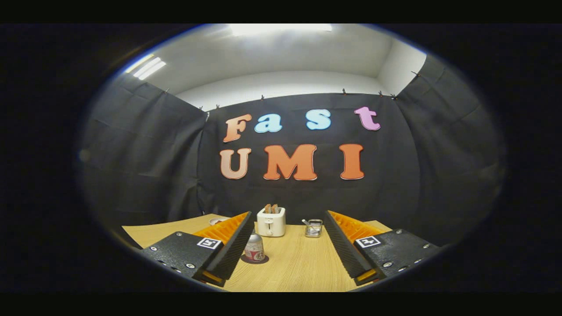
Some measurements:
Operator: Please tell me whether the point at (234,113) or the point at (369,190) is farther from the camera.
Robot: The point at (234,113)
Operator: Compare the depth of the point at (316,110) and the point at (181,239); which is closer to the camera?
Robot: The point at (181,239)
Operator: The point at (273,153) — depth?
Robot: 38.1 inches
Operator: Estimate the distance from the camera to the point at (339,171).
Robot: 34.3 inches
